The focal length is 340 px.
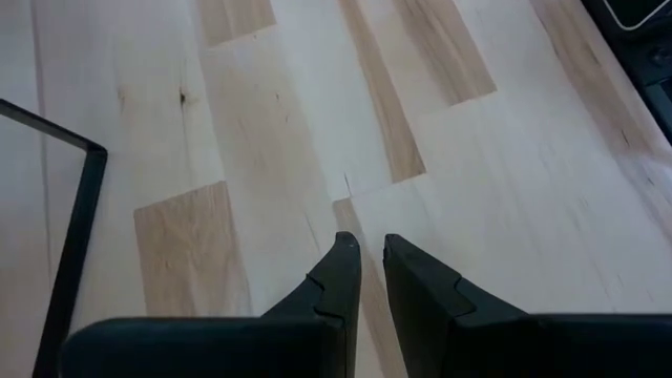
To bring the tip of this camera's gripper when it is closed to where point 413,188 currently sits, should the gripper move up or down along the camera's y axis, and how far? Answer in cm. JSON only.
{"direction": "up", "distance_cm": 2.1}

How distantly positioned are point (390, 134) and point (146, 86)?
0.127m

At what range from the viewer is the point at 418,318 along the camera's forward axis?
7.2cm

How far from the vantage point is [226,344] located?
36 millimetres

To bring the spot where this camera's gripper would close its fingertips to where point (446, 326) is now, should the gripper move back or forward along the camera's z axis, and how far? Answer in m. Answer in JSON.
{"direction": "back", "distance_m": 0.051}

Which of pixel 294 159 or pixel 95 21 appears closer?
pixel 294 159

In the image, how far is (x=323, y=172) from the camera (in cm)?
15.3

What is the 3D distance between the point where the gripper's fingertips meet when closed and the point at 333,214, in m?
0.042

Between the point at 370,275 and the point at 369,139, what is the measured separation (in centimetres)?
6.0

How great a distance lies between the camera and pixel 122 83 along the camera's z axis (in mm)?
176

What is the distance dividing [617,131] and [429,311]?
137 millimetres

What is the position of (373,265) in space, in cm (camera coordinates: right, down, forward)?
(1.4, 3.0, 14.1)

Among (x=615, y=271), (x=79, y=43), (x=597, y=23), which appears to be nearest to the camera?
(x=615, y=271)

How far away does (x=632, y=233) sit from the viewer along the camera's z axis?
0.134 metres

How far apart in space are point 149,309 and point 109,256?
3.2cm

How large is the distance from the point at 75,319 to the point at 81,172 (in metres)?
0.069

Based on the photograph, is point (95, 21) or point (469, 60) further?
point (95, 21)

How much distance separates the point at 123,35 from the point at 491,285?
0.729 ft

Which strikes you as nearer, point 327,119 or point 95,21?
point 327,119

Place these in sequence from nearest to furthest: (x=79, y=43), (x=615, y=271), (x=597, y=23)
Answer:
(x=615, y=271) < (x=597, y=23) < (x=79, y=43)

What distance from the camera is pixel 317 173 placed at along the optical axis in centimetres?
15.3

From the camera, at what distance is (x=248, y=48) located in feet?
0.567

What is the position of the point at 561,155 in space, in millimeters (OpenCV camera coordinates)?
(95, -15, 144)

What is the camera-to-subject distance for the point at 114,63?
0.589 ft

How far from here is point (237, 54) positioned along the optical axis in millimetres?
173

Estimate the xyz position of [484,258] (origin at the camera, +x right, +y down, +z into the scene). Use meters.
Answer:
(0.059, 0.027, 0.137)

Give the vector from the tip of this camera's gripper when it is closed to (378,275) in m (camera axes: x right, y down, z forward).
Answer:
(0.006, 0.015, 0.031)
